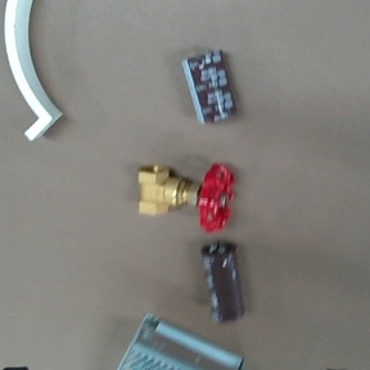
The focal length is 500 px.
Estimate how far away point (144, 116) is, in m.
0.386
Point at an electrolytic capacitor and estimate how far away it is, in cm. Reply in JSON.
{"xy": [224, 279], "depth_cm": 40.0}
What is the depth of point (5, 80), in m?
0.385
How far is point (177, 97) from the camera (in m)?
0.379
